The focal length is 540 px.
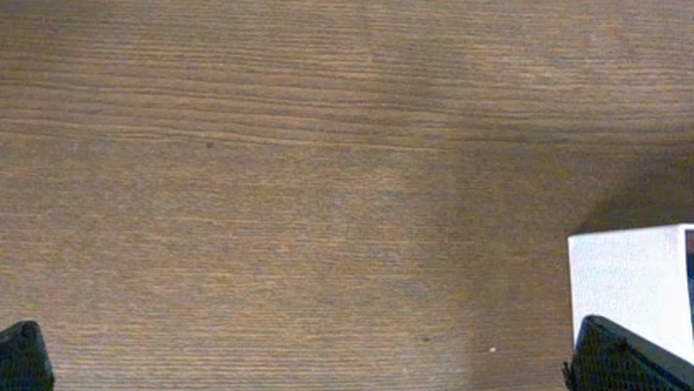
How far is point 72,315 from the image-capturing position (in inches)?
11.43

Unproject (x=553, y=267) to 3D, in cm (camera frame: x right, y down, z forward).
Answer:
(11.5, 4.0, 31.3)

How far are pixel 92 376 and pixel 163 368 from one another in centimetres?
3.8

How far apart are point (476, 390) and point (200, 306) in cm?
15.5

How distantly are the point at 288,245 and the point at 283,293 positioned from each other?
0.087 ft

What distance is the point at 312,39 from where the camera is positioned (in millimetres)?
321

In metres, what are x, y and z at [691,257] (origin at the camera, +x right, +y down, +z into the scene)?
(0.140, 0.025, 0.229)

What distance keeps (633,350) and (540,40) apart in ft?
0.94

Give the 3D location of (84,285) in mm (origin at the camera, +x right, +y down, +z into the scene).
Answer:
(-145, 49, 293)

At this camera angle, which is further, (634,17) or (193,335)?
(634,17)

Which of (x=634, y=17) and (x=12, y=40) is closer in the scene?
(x=12, y=40)

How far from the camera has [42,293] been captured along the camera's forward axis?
29.1cm

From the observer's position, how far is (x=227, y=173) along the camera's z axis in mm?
307

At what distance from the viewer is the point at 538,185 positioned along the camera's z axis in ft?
1.04

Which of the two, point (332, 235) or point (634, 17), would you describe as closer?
point (332, 235)

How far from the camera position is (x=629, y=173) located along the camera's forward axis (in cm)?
32.3

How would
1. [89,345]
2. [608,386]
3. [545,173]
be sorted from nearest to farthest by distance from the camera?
[608,386] → [89,345] → [545,173]

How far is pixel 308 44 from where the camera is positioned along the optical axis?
321mm

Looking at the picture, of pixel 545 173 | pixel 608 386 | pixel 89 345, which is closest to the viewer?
pixel 608 386

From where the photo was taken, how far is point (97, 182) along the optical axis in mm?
301

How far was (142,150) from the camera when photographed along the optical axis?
1.000 ft

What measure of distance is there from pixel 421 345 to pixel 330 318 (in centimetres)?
5.2

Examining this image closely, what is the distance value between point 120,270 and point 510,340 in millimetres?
217
